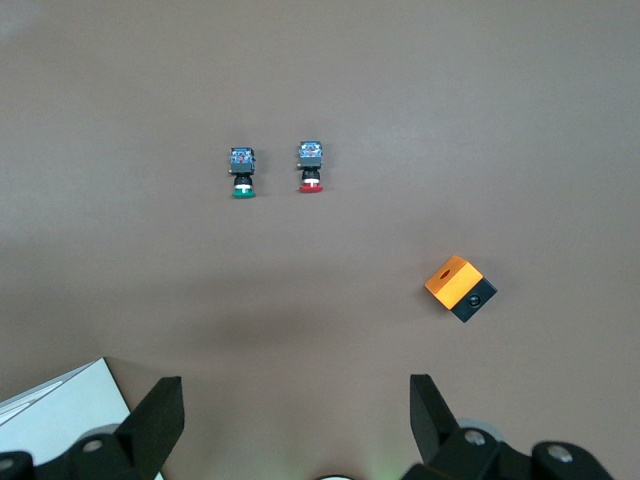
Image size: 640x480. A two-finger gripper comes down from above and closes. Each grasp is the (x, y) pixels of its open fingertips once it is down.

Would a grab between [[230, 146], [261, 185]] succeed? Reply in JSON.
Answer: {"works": true}

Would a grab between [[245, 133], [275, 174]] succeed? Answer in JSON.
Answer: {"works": false, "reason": "slips"}

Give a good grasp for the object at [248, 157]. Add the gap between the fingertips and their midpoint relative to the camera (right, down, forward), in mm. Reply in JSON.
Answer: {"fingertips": [[227, 172], [261, 174]], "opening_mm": 57, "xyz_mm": [-130, -114, 648]}

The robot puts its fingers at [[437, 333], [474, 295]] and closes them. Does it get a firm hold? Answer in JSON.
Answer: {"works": false, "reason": "finger_hits_object"}

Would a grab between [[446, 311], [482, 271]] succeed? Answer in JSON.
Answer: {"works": true}

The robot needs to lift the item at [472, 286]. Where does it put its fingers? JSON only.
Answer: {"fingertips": [[443, 309], [480, 270]]}

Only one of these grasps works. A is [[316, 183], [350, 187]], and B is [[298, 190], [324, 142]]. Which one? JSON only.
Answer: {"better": "B", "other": "finger_hits_object"}

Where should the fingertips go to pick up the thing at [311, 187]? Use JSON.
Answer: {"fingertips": [[294, 167], [328, 167]]}

